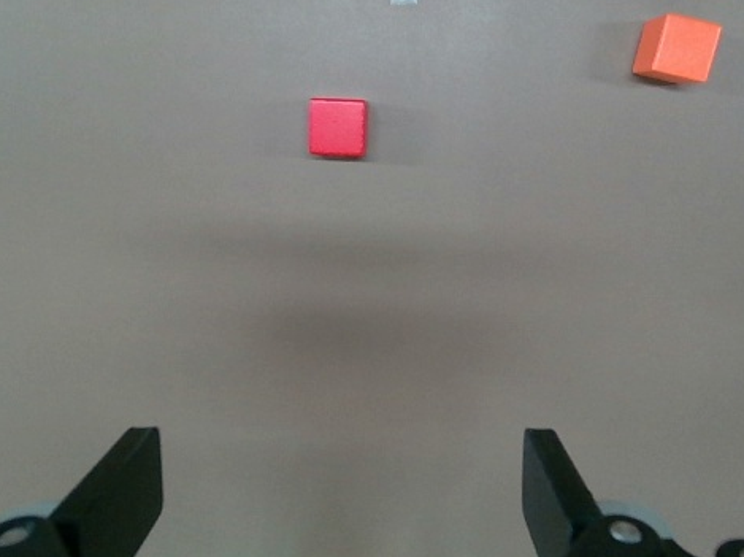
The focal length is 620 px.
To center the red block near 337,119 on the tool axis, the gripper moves 3.0 cm to the left and 10.7 cm up.
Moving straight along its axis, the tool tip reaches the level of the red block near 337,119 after 38.1 cm.
